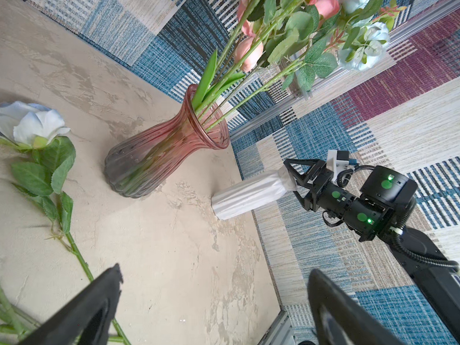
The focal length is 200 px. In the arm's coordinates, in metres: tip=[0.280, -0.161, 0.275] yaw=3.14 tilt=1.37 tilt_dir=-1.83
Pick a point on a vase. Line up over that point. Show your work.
Vase: at (143, 160)
Where the gripper would land: (26, 335)
Gap right in the image ≈ 0.019 m
Gap up in the image ≈ 0.202 m
Image right, in the arm's axes = (cos(yaw), sin(yaw)) = (cos(3.14), sin(3.14)) = (-1.000, 0.002)
Image up, in the arm's axes = (-sin(yaw), cos(yaw)) = (-0.002, -1.000)
Move = gap right × image right + gap up × image up = 0.019 × (-1.000, 0.002) + 0.202 × (-0.002, -1.000) = (-0.019, -0.202) m
New position = tip + move = (0.280, -0.161) + (-0.019, -0.202) = (0.261, -0.363) m
Length of the move = √((-0.019)² + (-0.202)²) = 0.203 m
Lined up to begin with (within 0.02 m)? 0.203 ≥ 0.02, so no
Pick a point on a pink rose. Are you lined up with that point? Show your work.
Pink rose: at (249, 63)
Where the gripper would land: (26, 335)
Gap right in the image ≈ 0.025 m
Gap up in the image ≈ 0.247 m
Image right, in the arm's axes = (cos(yaw), sin(yaw)) = (cos(3.14), sin(3.14)) = (-1.000, 0.002)
Image up, in the arm's axes = (-sin(yaw), cos(yaw)) = (-0.002, -1.000)
Move = gap right × image right + gap up × image up = 0.025 × (-1.000, 0.002) + 0.247 × (-0.002, -1.000) = (-0.025, -0.247) m
New position = tip + move = (0.280, -0.161) + (-0.025, -0.247) = (0.255, -0.408) m
Length of the move = √((-0.025)² + (-0.247)²) = 0.248 m
Lined up (within 0.02 m)? 0.248 ≥ 0.02, so no
